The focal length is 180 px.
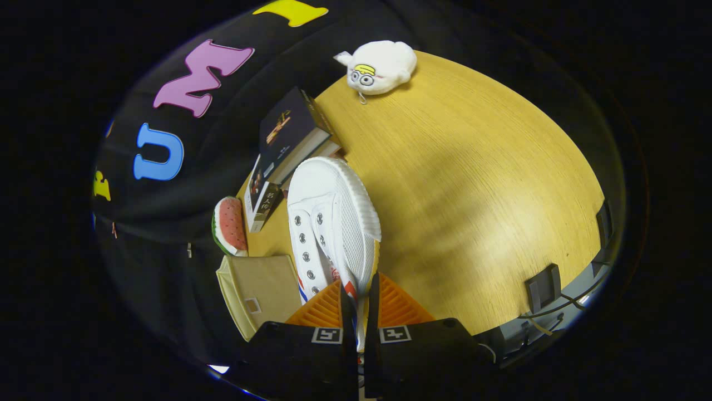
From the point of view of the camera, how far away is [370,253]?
0.122 metres

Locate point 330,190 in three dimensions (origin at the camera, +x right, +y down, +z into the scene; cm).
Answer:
(-2.3, -1.5, 13.4)

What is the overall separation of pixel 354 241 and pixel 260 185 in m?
0.441

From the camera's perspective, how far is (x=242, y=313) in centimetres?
34.8

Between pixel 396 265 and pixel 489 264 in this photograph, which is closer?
pixel 489 264

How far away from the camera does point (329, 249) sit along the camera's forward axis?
0.430ft

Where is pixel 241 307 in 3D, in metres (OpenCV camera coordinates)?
(-0.342, 0.324, 0.358)

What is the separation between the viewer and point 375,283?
0.381 feet

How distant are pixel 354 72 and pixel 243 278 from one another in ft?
1.826

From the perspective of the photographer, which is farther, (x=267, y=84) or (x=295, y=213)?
(x=267, y=84)

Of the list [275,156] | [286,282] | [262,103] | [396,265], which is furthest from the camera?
[262,103]

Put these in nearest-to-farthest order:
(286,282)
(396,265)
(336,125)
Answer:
1. (396,265)
2. (286,282)
3. (336,125)

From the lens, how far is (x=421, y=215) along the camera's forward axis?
272 mm

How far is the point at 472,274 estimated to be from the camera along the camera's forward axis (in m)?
0.215

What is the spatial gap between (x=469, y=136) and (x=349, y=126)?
0.901 ft

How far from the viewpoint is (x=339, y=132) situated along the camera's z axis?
413 mm

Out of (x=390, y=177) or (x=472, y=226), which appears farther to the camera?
(x=390, y=177)

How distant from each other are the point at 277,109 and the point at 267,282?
0.504 meters

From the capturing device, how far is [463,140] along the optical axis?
0.796 ft

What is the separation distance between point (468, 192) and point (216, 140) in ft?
2.911

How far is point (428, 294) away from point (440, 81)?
47.7 centimetres

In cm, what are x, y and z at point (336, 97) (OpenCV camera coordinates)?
(-7.3, -38.0, 45.3)

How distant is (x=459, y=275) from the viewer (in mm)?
226
